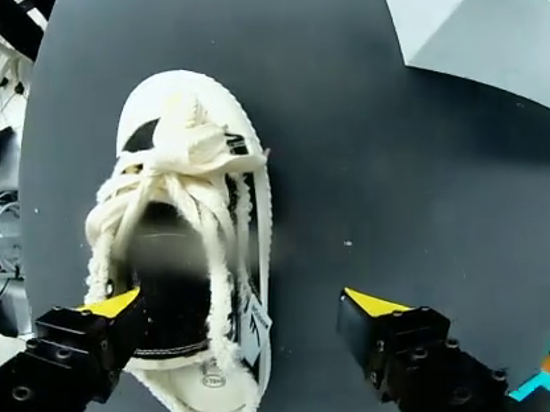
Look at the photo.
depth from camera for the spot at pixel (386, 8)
I'd say 0.21 metres.

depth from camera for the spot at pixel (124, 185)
I'd say 0.12 metres.

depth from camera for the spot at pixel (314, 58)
I'd say 0.20 metres.

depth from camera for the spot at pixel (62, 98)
I'd say 0.20 metres.

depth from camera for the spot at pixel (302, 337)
I'd say 0.20 metres.

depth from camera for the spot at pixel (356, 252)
I'd say 0.20 metres.

